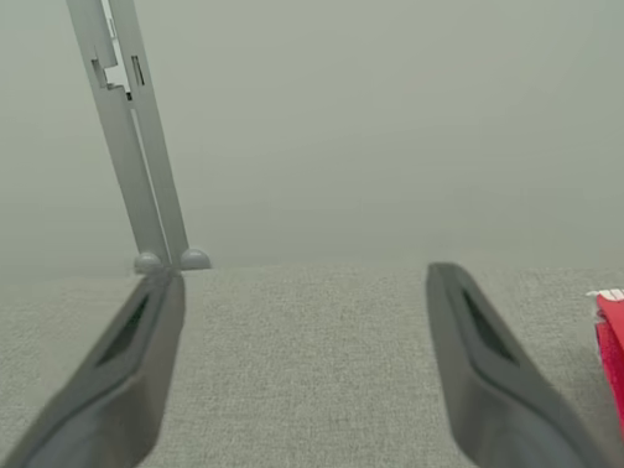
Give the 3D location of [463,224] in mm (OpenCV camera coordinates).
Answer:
(195, -12, 797)

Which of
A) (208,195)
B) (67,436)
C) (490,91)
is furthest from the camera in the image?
(208,195)

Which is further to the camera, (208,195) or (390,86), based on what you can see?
(208,195)

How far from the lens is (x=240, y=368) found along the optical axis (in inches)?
14.38

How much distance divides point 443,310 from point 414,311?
12.42 inches

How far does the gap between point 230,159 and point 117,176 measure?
157 mm

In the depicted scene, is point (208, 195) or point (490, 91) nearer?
point (490, 91)

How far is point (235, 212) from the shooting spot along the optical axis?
810mm

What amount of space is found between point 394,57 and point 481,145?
151mm

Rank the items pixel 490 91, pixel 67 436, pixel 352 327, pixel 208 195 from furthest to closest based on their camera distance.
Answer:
pixel 208 195 > pixel 490 91 > pixel 352 327 > pixel 67 436

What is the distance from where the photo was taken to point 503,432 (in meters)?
0.080

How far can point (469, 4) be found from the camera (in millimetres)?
683

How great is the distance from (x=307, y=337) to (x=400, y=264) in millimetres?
121

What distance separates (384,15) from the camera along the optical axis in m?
0.693

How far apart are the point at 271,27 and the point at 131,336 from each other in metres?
0.663

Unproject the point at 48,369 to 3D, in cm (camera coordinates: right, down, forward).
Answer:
(-16.8, 8.7, 38.2)

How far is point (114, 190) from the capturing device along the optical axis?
31.72 inches

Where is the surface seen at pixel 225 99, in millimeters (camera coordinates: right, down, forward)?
(-105, -165, 744)

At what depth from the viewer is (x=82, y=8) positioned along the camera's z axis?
0.707 m

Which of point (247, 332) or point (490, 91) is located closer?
point (247, 332)

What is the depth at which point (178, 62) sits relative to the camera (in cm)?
72.9

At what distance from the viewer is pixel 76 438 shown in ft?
0.240

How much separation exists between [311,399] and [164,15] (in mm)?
535
